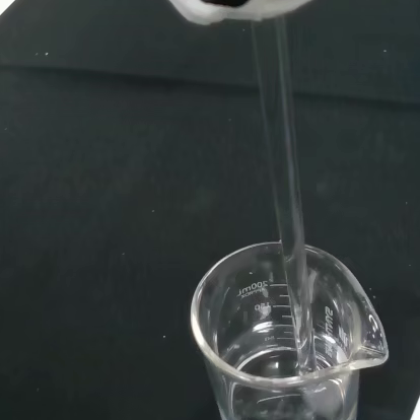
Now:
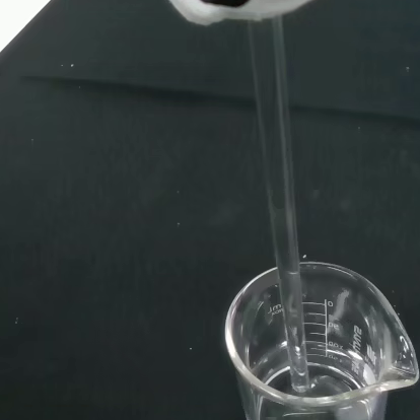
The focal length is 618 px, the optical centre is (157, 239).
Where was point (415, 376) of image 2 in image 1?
[384, 355]
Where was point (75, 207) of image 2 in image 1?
[48, 196]
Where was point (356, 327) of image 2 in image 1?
[327, 308]
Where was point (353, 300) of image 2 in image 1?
[321, 280]
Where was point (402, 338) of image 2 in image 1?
[371, 317]
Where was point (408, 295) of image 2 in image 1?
[383, 278]
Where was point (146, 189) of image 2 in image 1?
[121, 176]
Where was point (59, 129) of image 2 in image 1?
[32, 118]
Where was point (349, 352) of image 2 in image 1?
[322, 335]
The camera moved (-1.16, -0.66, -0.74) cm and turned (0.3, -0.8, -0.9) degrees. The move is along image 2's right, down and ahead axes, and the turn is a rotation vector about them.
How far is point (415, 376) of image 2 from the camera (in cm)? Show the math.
Match in image 1: (384, 355)
Lens distortion: small
With the camera's turn undone = (384, 355) rotated by (-0.3, 0.8, 0.9) degrees = (392, 363)
Disparity in x = 392 - 415 = -23 px
Pixels from centre = 392 - 157 = 235 px
Depth = (focal length * move right - pixels from centre * move ahead) / disparity = (618 * (-1.16) - 235 * (-0.74)) / (-23) = (-716.88 - (-173.9)) / (-23) = -542.98 / (-23) = 23.6 cm
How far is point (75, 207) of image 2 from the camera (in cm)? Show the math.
Match in image 1: (48, 196)
Lens distortion: small
With the camera's turn undone = (48, 196) rotated by (-0.3, 0.8, 0.9) degrees = (58, 198)
Disparity in x = 58 - 75 = -17 px
Pixels from centre = 58 - 157 = -99 px
Depth = (focal length * move right - pixels from centre * move ahead) / disparity = (618 * (-1.16) - (-99) * (-0.74)) / (-17) = (-716.88 - 73.26) / (-17) = -790.14 / (-17) = 46.5 cm
